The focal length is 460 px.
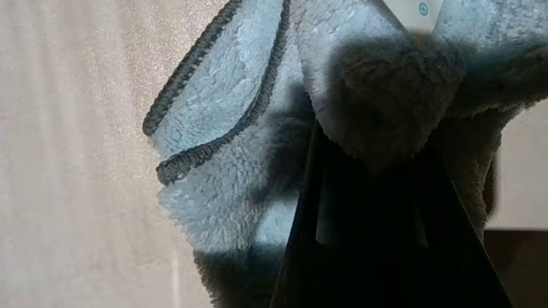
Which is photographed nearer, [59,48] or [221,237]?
[221,237]

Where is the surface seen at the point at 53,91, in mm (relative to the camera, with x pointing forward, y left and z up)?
(160, 73, 21)

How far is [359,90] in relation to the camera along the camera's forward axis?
0.096 metres

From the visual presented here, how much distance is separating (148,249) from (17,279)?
0.045 metres

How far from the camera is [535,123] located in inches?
5.76

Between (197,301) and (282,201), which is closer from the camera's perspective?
(282,201)

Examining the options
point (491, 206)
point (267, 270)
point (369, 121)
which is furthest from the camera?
point (491, 206)

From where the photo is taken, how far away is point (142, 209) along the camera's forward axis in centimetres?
16.1

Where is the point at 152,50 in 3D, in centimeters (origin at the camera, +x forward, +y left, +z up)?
(15.6, 4.0, 3.5)

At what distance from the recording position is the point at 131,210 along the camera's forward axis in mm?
161

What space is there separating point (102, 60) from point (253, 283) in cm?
9.1

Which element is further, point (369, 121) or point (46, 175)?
point (46, 175)

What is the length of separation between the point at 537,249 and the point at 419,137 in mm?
87

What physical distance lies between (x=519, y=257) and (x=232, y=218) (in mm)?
103

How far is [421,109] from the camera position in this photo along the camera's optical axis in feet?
0.316

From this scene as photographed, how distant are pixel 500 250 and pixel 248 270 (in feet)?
0.297

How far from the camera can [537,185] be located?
14.8 cm

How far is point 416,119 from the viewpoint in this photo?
0.317 ft

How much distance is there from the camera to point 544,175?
148mm

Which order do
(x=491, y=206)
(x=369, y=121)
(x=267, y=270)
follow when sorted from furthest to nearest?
(x=491, y=206) → (x=267, y=270) → (x=369, y=121)

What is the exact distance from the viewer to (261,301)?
0.392 ft

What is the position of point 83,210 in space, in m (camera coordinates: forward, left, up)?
(0.163, 0.063, -0.019)

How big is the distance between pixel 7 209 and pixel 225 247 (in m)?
0.089
